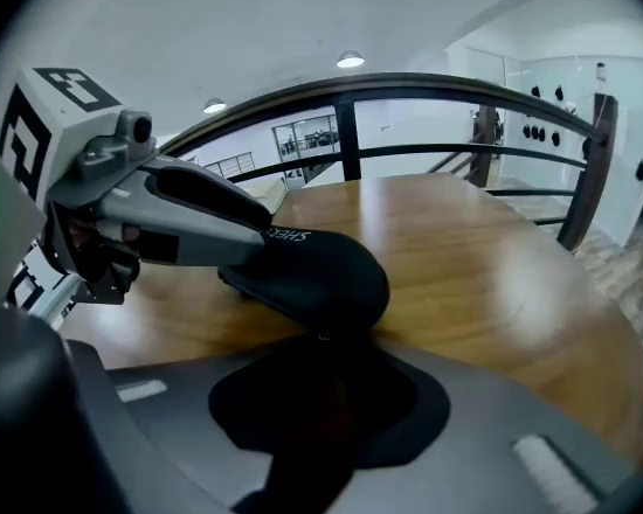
Give the depth of point (410, 257) relative to the camera. [inches] A rough figure will do. Spell it out.
Answer: six inches
Give me the range from the camera to point (283, 330). [inches] A rough figure will do. Spell it out.
Answer: five inches
Compute the depth of point (193, 347) in camera coordinates. [inches] A rough figure will do. Spell it out.
Answer: five inches
Find the depth of point (461, 171). [inches] A rough figure will do. Spell it out.
Answer: sixty-five inches
What's the depth to point (243, 334)? [inches] A rough figure will do. Spell it out.
Answer: five inches
